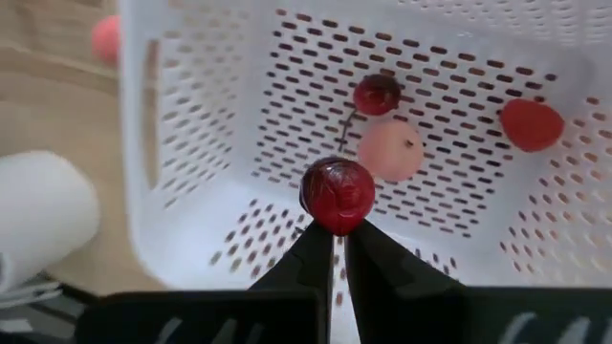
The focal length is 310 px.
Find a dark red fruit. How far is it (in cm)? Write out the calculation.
Position in the image: (337, 194)
Endpoints: (308, 168), (367, 215)
Span in pixels = √((367 - 308)² + (215 - 168)²) = 75 px
Physical span ≈ 2.4 cm
Depth = focal length · physical span / span in pixels = 310 · 2.4 / 75 = 9.9 cm
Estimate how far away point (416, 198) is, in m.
0.19
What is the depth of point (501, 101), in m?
0.16
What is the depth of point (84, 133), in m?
0.24
